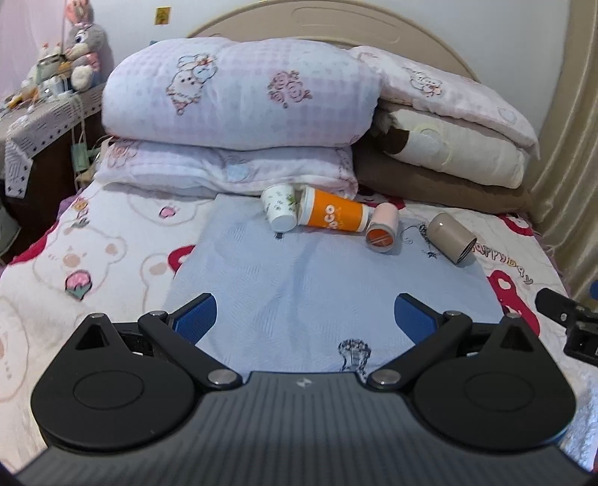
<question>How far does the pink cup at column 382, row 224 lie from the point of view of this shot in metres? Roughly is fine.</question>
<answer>0.53</answer>
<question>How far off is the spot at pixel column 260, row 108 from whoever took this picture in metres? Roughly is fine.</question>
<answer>0.50</answer>
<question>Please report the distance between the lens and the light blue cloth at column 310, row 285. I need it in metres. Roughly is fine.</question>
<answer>0.47</answer>
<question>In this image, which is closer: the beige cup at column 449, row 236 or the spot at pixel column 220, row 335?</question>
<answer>spot at pixel column 220, row 335</answer>
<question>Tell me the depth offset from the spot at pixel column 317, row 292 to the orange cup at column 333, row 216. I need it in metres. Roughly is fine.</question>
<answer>0.09</answer>
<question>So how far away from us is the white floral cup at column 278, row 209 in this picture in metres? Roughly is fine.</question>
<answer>0.53</answer>
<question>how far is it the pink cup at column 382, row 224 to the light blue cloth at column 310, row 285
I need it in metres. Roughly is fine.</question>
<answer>0.19</answer>
